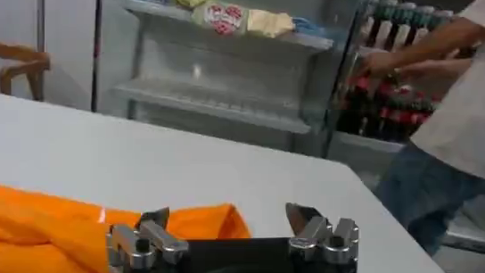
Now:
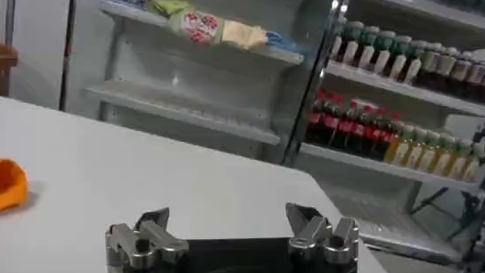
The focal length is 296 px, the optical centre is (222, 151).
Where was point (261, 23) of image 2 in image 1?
[287, 10]
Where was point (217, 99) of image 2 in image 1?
[243, 91]
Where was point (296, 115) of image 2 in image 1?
[327, 103]
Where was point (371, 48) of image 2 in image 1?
[406, 27]
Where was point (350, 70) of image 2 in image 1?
[384, 52]
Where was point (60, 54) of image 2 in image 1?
[89, 55]
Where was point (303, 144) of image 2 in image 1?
[336, 133]
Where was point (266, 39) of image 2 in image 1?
[292, 26]
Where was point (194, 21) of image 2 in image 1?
[218, 13]
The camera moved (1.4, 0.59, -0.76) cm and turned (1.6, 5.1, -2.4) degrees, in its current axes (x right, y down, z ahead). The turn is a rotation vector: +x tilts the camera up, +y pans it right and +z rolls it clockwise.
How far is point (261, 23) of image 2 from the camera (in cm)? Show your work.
Match in image 1: (287, 10)
Lens distortion: small
Corrected for the turn = (287, 10) rotated by (-1.6, -5.1, 2.4) degrees = (265, 24)
Parallax in x = 265 - 261 = 4 px, too small to triangulate
Depth by eye ≈ 154.5 cm
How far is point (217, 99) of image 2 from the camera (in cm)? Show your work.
Match in image 1: (243, 91)
Lens distortion: small
Corrected for the turn = (243, 91) rotated by (-1.6, -5.1, 2.4) degrees = (219, 100)
Parallax in x = 219 - 217 = 2 px, too small to triangulate
Depth by eye ≈ 164.2 cm
